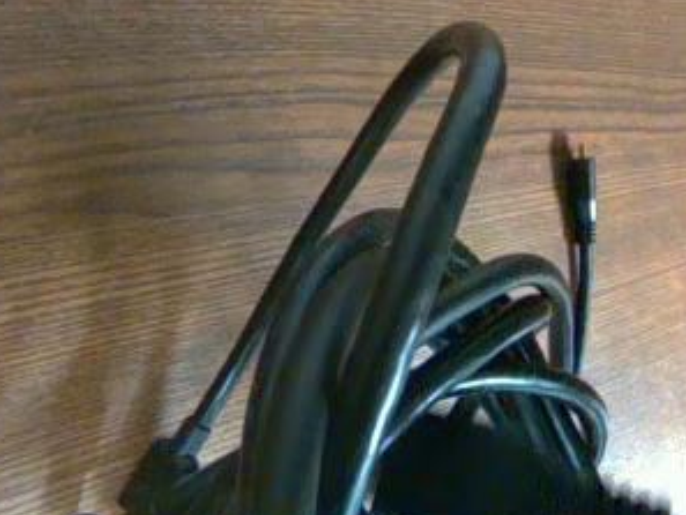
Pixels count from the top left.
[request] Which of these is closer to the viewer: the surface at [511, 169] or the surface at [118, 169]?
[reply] The surface at [118, 169] is closer to the camera.
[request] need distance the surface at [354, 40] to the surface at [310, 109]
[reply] Estimated: 32 millimeters.
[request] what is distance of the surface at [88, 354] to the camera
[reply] It's 193 millimeters away.
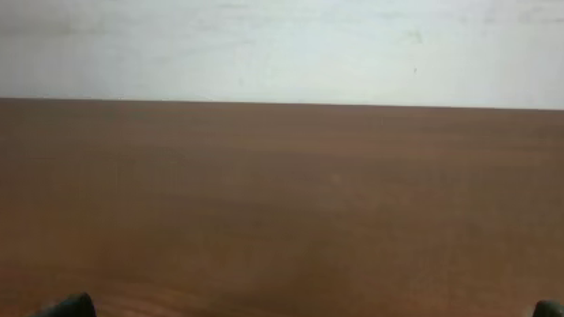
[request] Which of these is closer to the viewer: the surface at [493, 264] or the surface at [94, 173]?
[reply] The surface at [493, 264] is closer to the camera.
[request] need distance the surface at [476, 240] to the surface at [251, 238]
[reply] Estimated: 193 millimeters.
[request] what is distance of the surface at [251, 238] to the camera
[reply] It's 400 millimeters away.
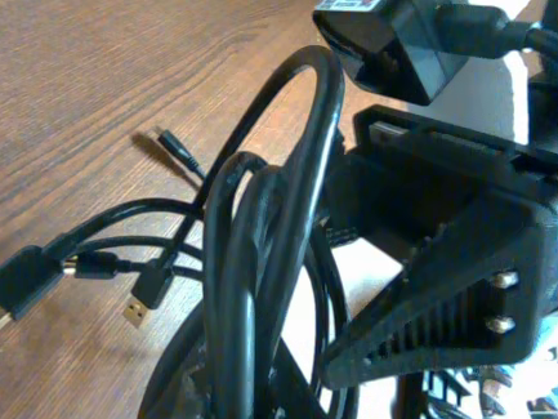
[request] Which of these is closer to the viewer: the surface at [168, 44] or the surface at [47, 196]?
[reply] The surface at [47, 196] is closer to the camera.
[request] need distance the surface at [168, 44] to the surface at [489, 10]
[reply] Estimated: 331 millimeters.
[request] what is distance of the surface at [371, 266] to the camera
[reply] It's 445 millimeters away.
